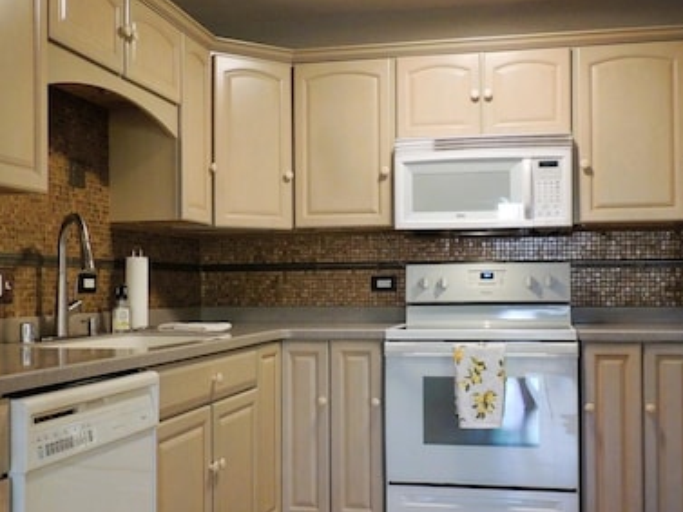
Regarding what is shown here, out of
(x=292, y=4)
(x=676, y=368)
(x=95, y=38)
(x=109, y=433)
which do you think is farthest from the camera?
(x=292, y=4)

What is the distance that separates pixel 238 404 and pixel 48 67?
1268 mm

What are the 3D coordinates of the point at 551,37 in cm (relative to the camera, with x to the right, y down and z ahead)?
(88, -92, 330)

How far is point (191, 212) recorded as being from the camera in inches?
123

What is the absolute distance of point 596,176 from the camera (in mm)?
3253

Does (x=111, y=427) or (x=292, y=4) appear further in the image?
(x=292, y=4)

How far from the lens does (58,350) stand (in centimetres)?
217

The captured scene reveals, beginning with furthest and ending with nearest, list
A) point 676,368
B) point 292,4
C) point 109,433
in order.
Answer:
point 292,4, point 676,368, point 109,433

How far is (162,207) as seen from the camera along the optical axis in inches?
122

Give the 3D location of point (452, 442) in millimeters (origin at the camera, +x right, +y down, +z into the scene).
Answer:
(438, 740, 3069)

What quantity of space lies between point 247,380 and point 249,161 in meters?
1.05

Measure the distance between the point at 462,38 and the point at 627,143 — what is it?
850mm

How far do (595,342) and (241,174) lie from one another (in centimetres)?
162

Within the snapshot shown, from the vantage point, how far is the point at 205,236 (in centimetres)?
386

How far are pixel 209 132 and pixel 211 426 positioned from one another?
4.32 ft

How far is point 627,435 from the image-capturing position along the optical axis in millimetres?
2956

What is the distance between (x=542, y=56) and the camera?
3329 millimetres

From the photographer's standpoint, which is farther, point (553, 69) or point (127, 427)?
point (553, 69)

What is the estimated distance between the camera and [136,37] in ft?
8.87

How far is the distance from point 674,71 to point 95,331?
2.52 meters

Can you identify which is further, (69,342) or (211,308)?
(211,308)

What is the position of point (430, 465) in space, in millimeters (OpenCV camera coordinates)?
(354, 839, 3086)

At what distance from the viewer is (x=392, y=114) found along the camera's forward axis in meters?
3.47
